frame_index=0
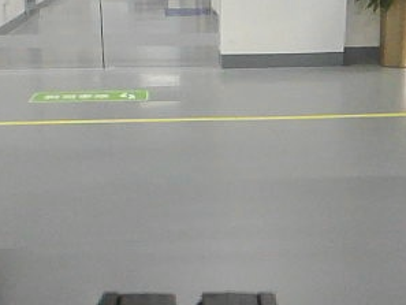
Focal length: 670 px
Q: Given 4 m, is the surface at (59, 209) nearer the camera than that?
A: Yes
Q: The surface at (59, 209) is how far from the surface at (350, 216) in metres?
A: 1.09 m or so.
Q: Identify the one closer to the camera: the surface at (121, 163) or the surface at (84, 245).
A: That would be the surface at (84, 245).
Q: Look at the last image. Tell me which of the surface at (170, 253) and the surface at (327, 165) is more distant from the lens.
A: The surface at (327, 165), it's more distant.
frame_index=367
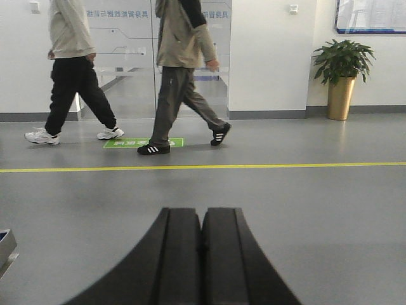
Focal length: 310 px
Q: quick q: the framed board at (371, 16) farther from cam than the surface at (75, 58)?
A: Yes
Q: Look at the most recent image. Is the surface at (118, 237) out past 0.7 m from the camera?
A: Yes
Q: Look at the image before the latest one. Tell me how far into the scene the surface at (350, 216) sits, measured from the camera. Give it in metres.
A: The camera is 2.49 m from the surface at (350, 216).
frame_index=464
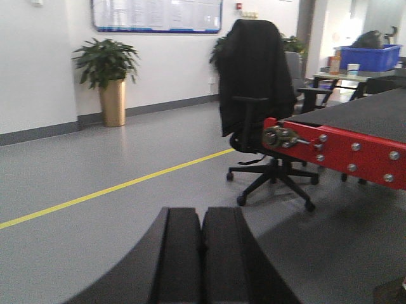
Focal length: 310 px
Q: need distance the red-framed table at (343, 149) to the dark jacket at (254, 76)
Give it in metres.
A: Somewhere around 0.93 m.
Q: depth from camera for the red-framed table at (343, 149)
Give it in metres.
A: Close to 0.81 m.
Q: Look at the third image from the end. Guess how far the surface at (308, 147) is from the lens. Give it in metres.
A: It's about 3.30 m away.
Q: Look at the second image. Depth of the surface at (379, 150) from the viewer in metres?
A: Looks like 2.79 m.
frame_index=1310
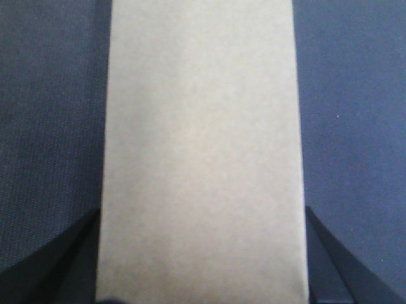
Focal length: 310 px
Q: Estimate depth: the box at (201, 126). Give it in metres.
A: 0.09 m, roughly.
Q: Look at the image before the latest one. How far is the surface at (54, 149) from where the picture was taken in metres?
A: The depth is 2.96 m.
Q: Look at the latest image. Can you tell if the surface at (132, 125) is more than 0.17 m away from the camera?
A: No
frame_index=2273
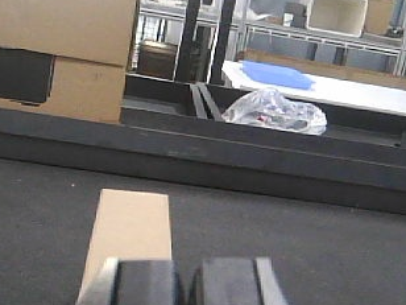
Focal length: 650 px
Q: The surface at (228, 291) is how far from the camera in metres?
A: Estimated at 0.10 m.
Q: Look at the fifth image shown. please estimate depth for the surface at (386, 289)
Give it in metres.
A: Roughly 0.79 m.
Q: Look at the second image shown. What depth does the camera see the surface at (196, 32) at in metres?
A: Somewhere near 2.20 m.
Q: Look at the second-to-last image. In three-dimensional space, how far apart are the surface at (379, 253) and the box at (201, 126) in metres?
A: The distance is about 0.31 m.
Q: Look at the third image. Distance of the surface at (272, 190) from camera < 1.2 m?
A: No
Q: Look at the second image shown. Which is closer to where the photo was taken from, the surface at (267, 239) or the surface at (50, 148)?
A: The surface at (267, 239), it seems.
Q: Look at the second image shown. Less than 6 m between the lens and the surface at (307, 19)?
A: Yes
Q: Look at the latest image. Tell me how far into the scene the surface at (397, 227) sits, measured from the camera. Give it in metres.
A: Roughly 1.00 m from the viewpoint.
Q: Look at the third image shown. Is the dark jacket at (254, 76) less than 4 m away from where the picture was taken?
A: Yes
